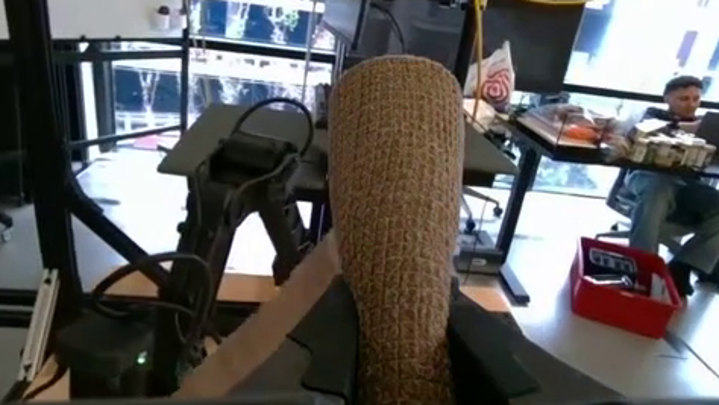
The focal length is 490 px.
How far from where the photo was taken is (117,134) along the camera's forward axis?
2959mm

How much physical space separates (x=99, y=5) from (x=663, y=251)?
346.7 cm

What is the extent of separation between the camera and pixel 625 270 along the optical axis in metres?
2.593

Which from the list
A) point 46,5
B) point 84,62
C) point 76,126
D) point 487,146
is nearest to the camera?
point 46,5

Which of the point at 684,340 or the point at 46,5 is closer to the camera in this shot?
the point at 46,5

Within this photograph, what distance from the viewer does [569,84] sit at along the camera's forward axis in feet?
11.895

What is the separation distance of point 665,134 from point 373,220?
8.768 feet

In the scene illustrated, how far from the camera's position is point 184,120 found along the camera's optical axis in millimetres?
3344

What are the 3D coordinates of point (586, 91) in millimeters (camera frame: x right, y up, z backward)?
(1650, 805, -3624)

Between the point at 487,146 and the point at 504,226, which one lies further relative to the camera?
the point at 504,226

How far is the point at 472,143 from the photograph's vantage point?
1.245 metres

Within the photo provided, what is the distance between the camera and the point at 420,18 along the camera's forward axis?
3.097 metres

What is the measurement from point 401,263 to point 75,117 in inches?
130.77

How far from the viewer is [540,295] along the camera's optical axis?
2563mm

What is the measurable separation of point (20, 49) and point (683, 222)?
3.260 metres

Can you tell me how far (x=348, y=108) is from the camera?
99 mm

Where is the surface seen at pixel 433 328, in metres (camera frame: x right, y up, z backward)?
(0.012, -0.021, -0.082)

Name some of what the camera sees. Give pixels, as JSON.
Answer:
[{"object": "strip", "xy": [260, 328]}]
